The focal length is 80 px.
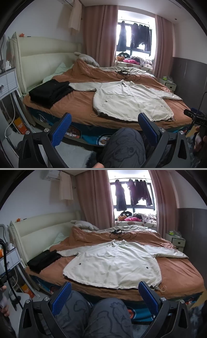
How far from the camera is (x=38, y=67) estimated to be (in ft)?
2.314

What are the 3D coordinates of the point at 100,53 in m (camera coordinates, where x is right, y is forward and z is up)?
(-0.085, 1.879, 0.913)

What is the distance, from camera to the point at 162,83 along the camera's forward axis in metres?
1.660

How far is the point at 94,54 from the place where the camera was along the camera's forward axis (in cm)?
190.5

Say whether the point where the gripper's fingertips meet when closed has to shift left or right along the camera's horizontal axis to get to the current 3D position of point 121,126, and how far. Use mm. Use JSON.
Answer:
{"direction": "right", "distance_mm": 100}

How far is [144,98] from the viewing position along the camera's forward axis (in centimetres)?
65.2

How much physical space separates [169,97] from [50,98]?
1.110 m

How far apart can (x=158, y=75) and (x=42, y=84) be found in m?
2.430

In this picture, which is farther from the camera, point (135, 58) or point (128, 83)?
point (135, 58)

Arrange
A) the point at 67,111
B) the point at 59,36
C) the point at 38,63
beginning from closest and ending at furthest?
the point at 67,111, the point at 38,63, the point at 59,36

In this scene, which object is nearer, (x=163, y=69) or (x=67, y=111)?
(x=67, y=111)

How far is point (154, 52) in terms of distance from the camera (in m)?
1.681

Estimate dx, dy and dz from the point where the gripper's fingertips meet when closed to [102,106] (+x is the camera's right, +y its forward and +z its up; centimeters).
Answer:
(-0.8, 38.2, -7.2)

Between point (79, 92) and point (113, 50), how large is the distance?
159.7cm

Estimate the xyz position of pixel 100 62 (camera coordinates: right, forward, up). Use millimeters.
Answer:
(-87, 1973, 710)

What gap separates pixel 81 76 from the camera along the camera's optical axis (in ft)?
3.810

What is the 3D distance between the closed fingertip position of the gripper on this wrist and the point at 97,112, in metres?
0.320

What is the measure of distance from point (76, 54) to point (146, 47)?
6.831 ft

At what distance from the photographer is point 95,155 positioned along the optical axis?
50.9 cm

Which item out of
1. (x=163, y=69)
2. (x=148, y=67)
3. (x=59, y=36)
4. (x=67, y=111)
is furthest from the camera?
(x=148, y=67)

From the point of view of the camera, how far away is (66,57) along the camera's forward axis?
4.421 ft

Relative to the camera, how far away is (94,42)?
1773mm

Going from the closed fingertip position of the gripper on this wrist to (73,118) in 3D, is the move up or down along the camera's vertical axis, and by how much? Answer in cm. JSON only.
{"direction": "down", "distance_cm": 13.2}

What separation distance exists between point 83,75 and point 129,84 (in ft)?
2.258

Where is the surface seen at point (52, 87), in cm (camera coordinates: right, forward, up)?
(-39.1, 51.8, 1.5)

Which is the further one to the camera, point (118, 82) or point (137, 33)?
point (137, 33)

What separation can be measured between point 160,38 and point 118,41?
1.271m
